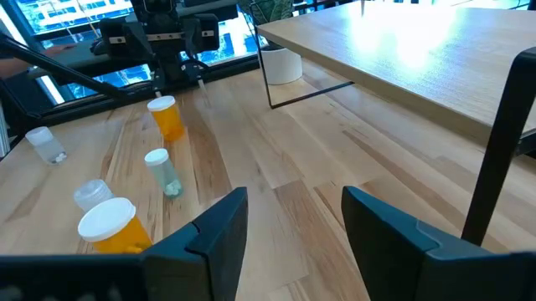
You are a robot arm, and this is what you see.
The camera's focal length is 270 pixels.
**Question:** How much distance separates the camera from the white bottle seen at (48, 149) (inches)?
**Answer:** It's 18.3 in away.

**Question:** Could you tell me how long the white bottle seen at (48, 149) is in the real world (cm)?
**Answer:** Maybe 6.7 cm.

